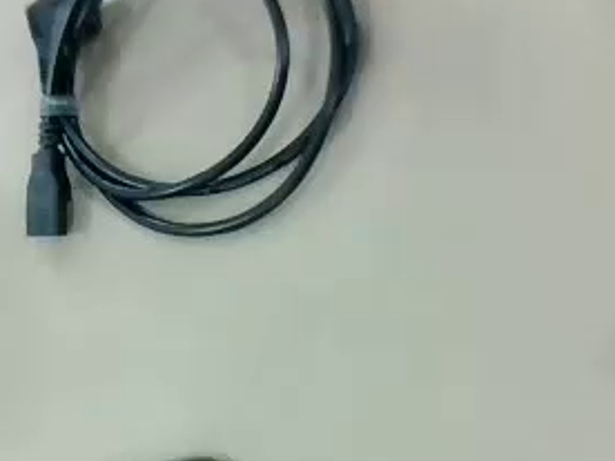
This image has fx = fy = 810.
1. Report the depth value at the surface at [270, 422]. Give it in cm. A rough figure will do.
37 cm
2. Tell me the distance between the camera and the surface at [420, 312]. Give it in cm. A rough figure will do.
36 cm
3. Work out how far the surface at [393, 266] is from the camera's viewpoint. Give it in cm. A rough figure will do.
37 cm
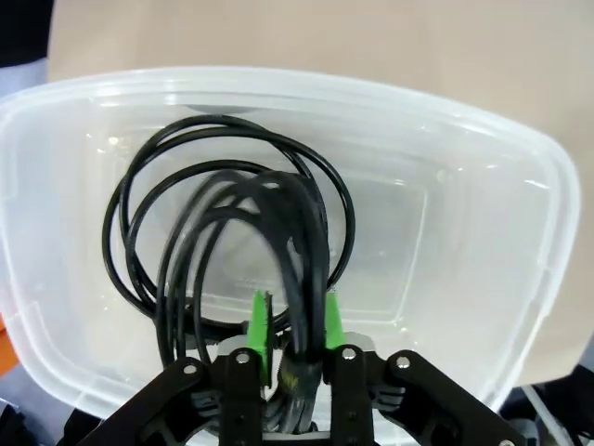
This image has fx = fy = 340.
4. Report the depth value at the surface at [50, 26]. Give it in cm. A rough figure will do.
21 cm
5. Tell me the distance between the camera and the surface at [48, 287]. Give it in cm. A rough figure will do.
20 cm
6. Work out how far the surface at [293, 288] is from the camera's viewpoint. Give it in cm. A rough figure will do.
12 cm
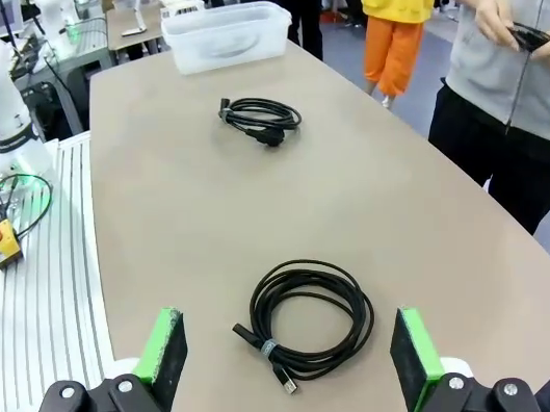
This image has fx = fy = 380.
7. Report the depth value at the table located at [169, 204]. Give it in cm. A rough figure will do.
57 cm
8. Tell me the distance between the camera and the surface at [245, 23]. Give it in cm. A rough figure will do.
86 cm
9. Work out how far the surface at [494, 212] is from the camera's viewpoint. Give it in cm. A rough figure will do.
52 cm
